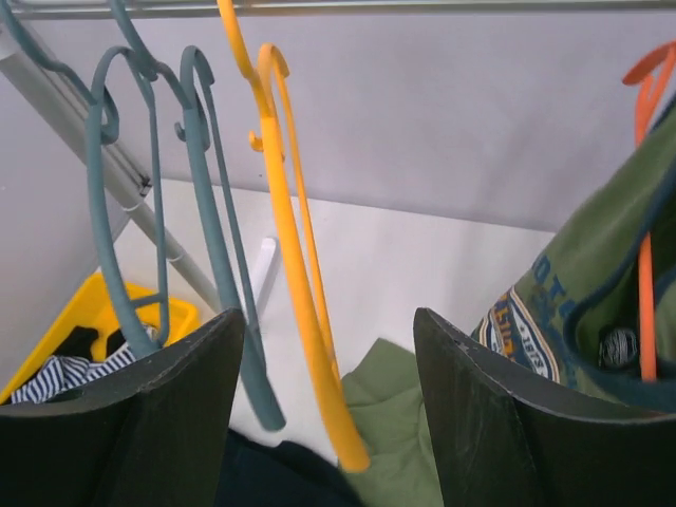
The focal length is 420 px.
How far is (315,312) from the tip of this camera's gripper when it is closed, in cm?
6.0

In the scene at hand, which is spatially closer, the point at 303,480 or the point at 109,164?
the point at 109,164

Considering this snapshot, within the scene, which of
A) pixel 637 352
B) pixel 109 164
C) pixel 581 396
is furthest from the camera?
pixel 109 164

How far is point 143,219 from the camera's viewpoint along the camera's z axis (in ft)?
1.414

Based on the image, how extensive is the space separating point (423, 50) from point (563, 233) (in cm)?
31.3

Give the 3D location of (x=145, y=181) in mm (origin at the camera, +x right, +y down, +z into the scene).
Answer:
(-470, -185, 1003)

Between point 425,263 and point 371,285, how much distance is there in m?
0.103

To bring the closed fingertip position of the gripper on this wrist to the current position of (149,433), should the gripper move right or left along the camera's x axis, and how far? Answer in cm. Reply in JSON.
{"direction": "left", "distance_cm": 2.9}

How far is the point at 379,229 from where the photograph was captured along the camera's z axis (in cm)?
78.7

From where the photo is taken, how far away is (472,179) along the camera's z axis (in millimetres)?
691

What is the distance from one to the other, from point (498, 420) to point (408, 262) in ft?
2.206

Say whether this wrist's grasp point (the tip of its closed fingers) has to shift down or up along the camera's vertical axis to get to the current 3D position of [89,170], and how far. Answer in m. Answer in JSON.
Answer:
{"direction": "up", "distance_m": 0.076}

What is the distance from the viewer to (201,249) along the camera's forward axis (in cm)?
83.2

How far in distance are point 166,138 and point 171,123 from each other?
0.194 feet

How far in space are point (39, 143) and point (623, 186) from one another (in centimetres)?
91.0

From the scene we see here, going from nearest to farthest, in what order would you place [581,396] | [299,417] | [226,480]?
[581,396], [226,480], [299,417]

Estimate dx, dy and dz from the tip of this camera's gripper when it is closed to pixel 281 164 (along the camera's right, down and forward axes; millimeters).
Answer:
(-28, -73, 86)

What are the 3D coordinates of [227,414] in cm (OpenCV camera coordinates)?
(-3.3, 4.7, 12.4)

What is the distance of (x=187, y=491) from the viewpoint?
9.1 cm

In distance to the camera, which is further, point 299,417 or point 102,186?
point 299,417

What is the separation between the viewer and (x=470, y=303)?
0.676 m

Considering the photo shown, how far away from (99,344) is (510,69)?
0.793 metres

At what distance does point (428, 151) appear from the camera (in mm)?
671

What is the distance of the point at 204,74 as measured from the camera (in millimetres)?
409

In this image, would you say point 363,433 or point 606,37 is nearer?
point 606,37

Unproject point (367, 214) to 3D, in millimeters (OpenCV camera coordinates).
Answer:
(57, -82, 811)

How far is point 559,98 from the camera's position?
0.527 meters
